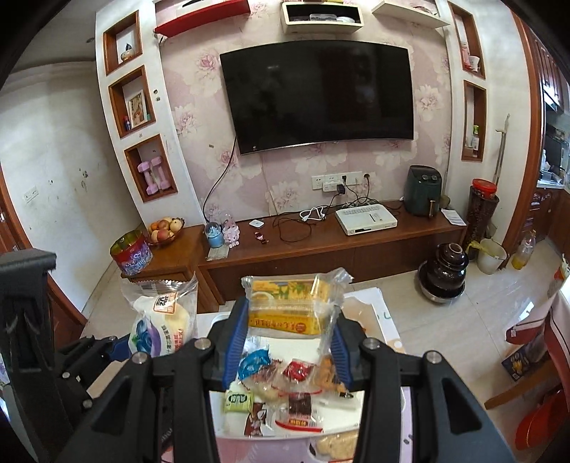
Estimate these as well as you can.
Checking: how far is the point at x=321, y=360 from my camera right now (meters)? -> about 0.346 m
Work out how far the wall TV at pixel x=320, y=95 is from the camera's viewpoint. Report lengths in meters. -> about 0.945 m
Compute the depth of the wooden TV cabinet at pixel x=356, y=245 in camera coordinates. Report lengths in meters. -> about 1.121 m
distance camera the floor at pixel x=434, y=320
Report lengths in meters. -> about 1.000 m
